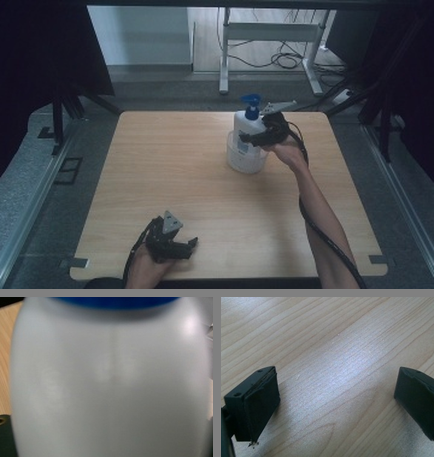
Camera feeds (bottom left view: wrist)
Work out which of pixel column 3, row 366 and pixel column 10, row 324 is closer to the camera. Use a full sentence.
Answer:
For pixel column 3, row 366 versus pixel column 10, row 324, closer to the camera is pixel column 3, row 366.
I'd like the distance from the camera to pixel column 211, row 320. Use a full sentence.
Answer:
The estimated depth of pixel column 211, row 320 from the camera is 127.4 cm.
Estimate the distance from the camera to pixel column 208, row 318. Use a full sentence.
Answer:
Judging by eye, pixel column 208, row 318 is 127.8 cm from the camera.
